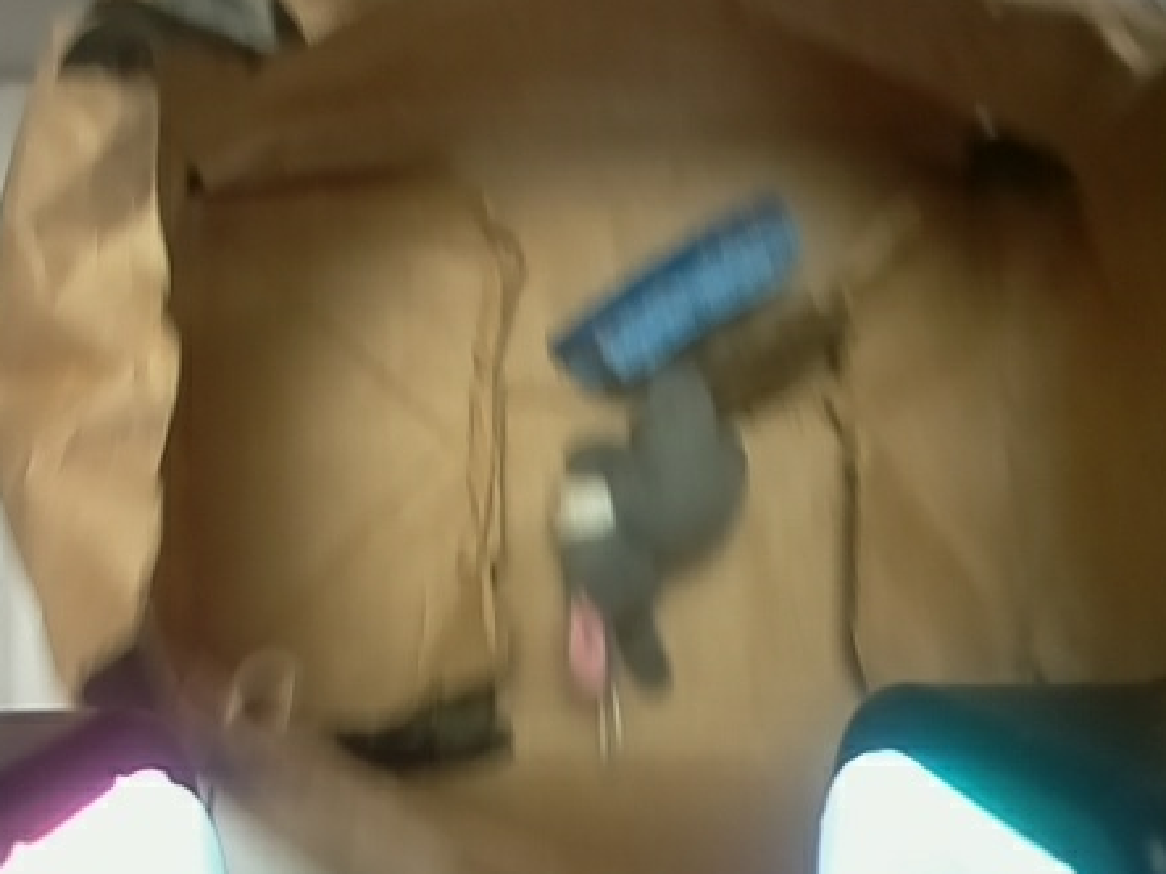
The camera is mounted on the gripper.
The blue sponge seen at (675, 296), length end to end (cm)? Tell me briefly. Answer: 7.4 cm, roughly.
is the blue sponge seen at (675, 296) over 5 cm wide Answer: No.
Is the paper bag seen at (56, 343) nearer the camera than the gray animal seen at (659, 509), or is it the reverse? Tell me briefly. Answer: the paper bag
